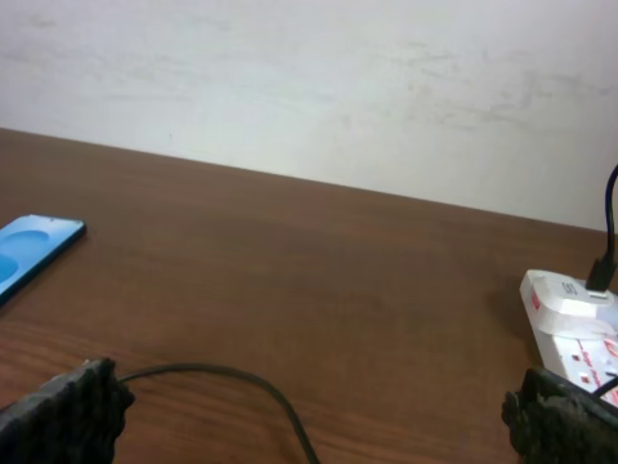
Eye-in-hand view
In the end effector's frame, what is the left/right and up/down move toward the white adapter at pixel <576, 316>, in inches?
Aligning the claw with the white adapter at pixel <576, 316> in gripper coordinates takes 7.9 inches right and 5.0 inches down.
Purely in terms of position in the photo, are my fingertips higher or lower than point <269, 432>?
In the photo, the fingertips appear higher than point <269, 432>.
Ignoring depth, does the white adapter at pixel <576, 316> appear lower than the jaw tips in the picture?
No.
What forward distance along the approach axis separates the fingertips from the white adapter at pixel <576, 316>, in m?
Projected onto the approach axis, the distance from the fingertips to the white adapter at pixel <576, 316> comes to 0.200 metres.
